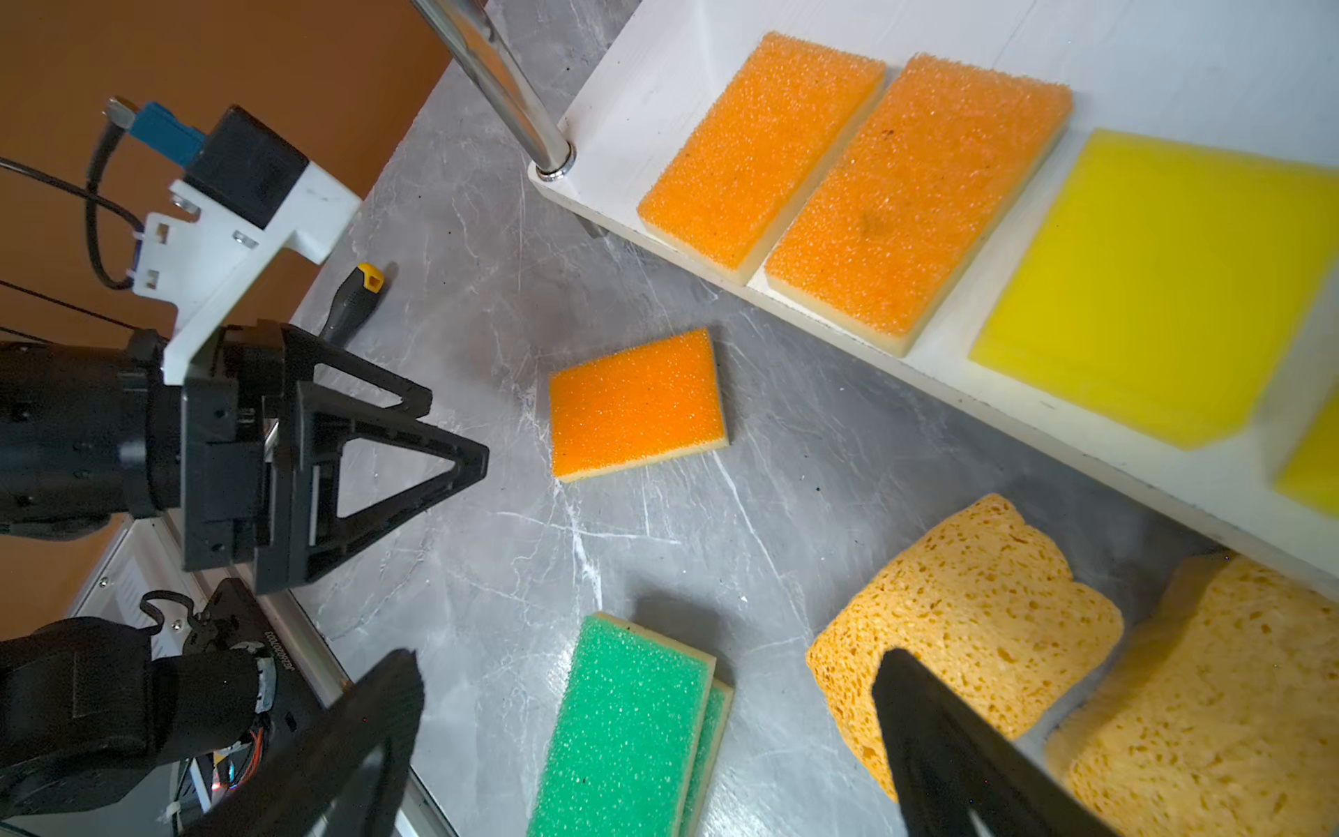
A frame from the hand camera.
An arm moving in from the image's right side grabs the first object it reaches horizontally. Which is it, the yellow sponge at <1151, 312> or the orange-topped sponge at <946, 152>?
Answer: the yellow sponge
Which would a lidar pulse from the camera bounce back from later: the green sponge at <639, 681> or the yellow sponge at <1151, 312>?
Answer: the green sponge
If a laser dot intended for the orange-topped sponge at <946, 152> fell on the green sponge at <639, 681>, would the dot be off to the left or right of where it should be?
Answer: left
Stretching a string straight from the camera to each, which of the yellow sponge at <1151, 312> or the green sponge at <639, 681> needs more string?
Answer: the green sponge
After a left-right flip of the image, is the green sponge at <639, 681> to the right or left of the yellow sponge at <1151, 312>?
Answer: right
